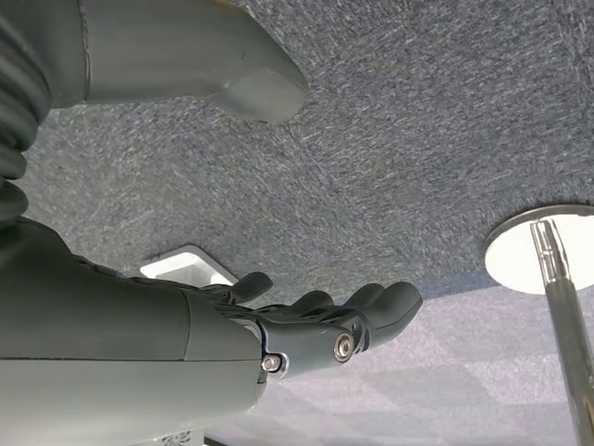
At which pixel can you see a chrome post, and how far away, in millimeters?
(567, 315), 888 millimeters

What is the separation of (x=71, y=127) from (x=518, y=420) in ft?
8.733

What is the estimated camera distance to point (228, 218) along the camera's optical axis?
1226 millimetres

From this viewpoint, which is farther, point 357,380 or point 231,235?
point 357,380

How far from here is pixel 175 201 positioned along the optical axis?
3.924ft

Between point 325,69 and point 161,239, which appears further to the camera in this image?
point 161,239

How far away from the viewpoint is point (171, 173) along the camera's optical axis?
1109 millimetres

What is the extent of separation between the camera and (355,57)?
78.0 cm

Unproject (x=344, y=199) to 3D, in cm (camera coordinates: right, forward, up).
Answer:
(13.0, 108.1, 6.4)

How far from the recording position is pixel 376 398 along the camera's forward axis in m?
2.318

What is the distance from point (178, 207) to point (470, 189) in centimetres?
82.5

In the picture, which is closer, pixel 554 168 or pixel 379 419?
pixel 554 168

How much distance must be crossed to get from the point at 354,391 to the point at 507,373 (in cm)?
86.0

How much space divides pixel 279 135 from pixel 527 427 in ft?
8.165

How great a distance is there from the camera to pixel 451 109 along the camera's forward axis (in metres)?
0.830

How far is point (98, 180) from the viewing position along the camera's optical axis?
1180mm

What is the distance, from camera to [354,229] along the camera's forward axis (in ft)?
3.857

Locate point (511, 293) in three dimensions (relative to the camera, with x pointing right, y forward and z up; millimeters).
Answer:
(716, 1300, -234)
